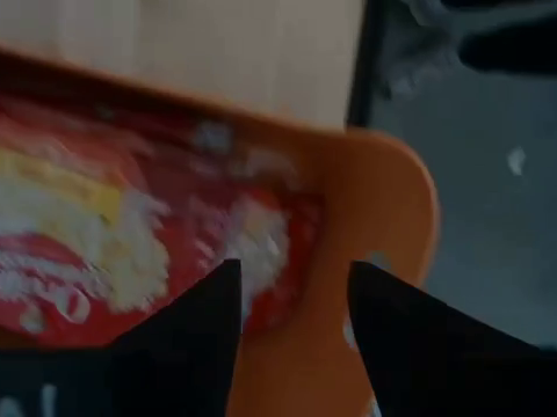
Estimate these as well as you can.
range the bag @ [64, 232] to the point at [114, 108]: 70 mm
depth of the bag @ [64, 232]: 163 mm
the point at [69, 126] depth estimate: 165 mm
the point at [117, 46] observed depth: 237 mm
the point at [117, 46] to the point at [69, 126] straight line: 98 mm
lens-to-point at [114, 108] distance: 192 mm
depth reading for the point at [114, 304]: 175 mm
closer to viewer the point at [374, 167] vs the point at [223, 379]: the point at [223, 379]
